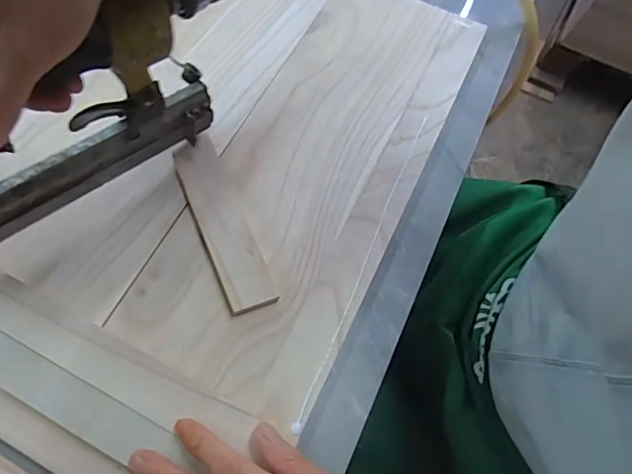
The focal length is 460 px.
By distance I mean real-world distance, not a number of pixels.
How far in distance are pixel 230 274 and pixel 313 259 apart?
0.213 feet

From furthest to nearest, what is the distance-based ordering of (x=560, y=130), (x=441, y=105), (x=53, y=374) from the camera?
(x=560, y=130)
(x=441, y=105)
(x=53, y=374)

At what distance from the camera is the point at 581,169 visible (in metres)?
1.347

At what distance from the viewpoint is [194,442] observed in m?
0.253

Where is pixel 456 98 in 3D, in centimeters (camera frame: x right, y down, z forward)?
(12.0, -12.2, 45.7)

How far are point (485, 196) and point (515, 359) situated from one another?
199mm

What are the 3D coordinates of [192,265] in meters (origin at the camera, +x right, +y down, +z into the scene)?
(-0.093, 0.022, 0.328)

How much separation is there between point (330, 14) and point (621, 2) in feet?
3.335

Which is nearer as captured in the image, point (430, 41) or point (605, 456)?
point (605, 456)

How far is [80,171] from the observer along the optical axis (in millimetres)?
290

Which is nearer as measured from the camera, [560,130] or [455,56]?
[455,56]

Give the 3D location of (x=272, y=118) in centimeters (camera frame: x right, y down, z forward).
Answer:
(-4.2, -10.1, 40.9)

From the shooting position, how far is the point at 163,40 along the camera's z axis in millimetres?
249

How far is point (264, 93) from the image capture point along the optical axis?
41.8 centimetres

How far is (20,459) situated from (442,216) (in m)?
0.355

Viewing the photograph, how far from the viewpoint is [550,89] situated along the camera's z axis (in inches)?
57.97

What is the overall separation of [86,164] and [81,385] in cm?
14.6

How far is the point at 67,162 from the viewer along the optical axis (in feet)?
0.920

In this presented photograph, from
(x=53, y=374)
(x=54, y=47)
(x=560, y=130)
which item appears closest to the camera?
(x=54, y=47)

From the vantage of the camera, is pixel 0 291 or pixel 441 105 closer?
pixel 0 291

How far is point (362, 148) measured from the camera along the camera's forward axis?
16.18 inches

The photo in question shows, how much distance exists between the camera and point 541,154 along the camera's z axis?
1373mm

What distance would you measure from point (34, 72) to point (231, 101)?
0.224 meters
